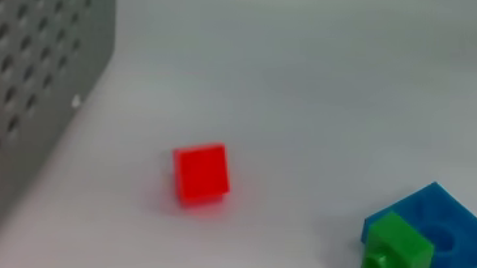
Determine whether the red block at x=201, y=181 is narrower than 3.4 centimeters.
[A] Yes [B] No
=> A
